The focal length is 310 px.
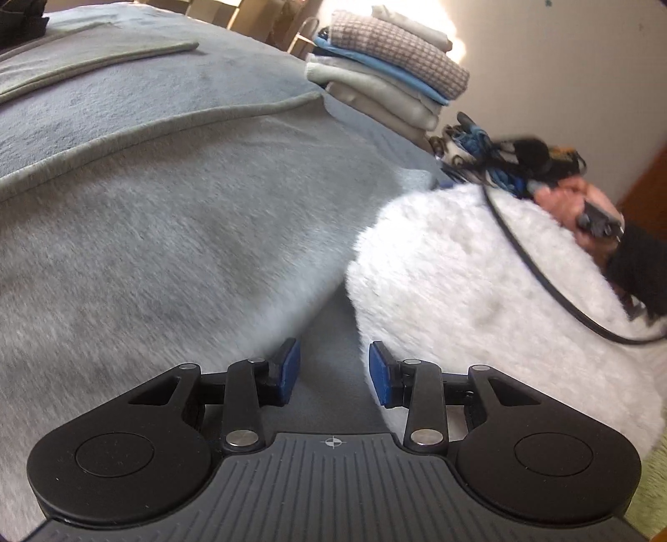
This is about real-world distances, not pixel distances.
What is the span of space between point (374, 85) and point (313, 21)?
122.8 cm

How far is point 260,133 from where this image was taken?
28.2cm

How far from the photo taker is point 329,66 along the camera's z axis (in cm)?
49.0

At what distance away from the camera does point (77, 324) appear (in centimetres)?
9.9

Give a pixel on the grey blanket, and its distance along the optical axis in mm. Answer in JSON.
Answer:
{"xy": [166, 217], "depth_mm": 162}

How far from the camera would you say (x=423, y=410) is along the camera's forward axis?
0.072 metres

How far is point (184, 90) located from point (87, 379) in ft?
1.030

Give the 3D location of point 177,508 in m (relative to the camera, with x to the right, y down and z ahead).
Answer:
(-0.028, 0.042, 0.038)

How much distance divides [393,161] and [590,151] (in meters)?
1.735

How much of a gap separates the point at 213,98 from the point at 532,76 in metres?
1.711

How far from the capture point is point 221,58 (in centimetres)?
40.1

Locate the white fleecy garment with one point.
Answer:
[479, 284]

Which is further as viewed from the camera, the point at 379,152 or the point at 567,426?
the point at 379,152

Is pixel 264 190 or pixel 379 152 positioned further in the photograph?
pixel 379 152

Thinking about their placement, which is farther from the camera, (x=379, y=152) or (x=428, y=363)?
(x=379, y=152)

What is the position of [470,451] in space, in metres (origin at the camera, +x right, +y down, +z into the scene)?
(0.028, 0.037, 0.053)

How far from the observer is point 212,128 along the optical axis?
246 millimetres

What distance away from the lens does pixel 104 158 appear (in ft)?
0.525

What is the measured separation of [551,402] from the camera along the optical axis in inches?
2.53
